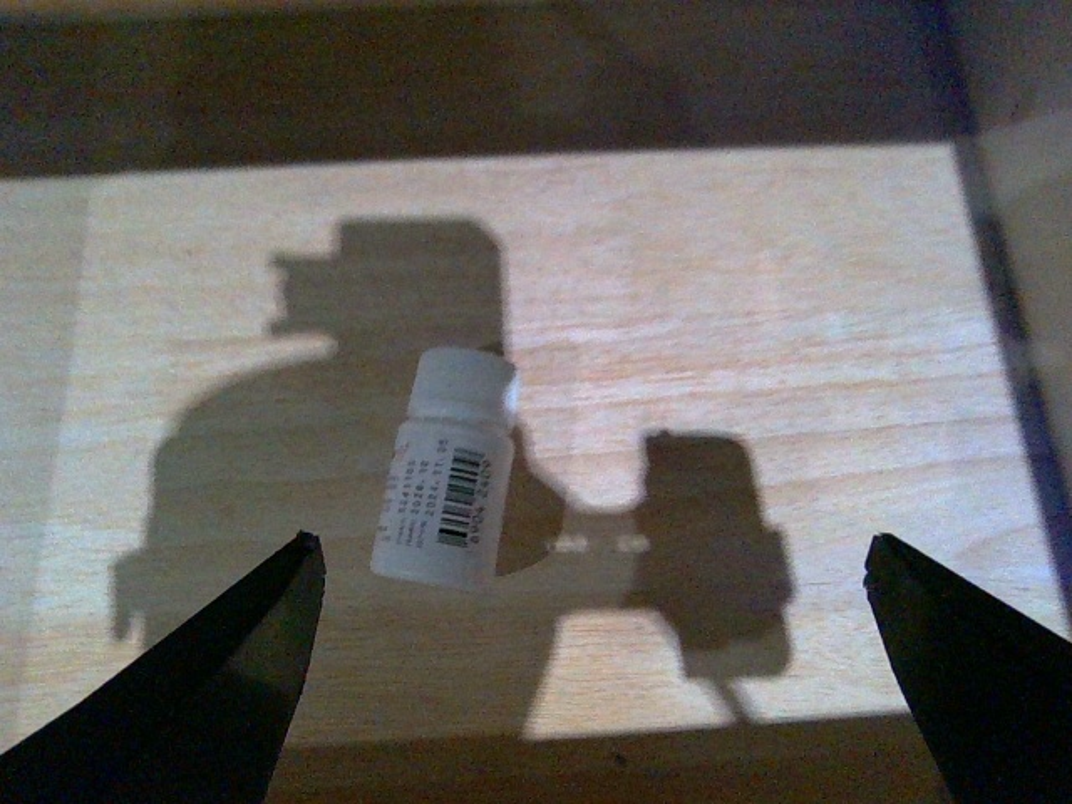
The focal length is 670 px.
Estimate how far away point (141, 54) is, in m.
0.22
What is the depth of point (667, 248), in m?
0.20
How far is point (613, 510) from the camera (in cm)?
18.2
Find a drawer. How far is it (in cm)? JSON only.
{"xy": [804, 304], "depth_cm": 19.8}
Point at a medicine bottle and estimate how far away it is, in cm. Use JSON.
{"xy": [444, 468], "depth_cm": 15.3}
